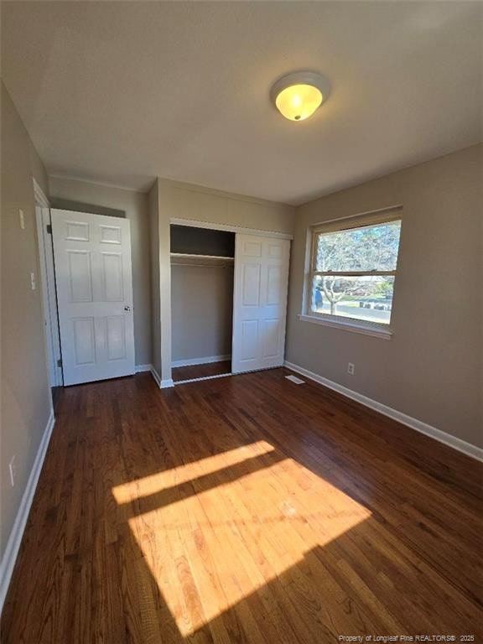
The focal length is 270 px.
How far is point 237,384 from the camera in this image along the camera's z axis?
351 centimetres

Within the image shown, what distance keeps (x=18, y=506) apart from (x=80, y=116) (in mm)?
2438

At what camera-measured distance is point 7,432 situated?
133cm

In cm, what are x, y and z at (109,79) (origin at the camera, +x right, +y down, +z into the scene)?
(-74, -135, 149)

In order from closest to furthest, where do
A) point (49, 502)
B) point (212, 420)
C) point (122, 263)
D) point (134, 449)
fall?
point (49, 502) < point (134, 449) < point (212, 420) < point (122, 263)

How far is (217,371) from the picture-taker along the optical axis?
397cm

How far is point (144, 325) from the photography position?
378 cm

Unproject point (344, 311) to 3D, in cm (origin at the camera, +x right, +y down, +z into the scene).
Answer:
(128, -13, 333)

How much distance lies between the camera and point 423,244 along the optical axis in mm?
2416

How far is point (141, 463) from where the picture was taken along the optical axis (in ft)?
6.48

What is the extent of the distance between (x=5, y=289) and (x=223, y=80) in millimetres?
1627

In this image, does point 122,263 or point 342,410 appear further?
point 122,263

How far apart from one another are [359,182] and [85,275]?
10.8ft

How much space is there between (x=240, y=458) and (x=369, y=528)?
3.05 feet

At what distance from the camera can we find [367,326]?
9.89 ft

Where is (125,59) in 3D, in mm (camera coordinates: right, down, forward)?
(-592, -1337, 1362)

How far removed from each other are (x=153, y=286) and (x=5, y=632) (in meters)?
3.08

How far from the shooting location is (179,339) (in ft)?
13.4

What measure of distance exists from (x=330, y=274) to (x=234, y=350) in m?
1.65

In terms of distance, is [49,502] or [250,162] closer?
[49,502]

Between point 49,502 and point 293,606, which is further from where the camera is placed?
point 49,502

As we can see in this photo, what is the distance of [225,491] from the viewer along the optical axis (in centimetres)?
174

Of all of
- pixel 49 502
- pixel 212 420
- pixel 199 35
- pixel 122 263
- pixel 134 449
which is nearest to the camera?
pixel 199 35
